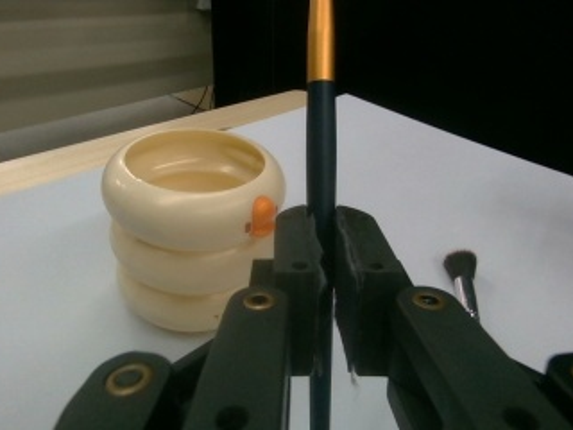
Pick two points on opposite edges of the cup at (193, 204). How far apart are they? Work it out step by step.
Real size ~ 12.6 cm
Edges: (193, 129), (193, 332)
Size in pixels = 332 - 129 = 203 px
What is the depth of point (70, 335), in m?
0.228
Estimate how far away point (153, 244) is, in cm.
19.9
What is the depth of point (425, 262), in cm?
32.5
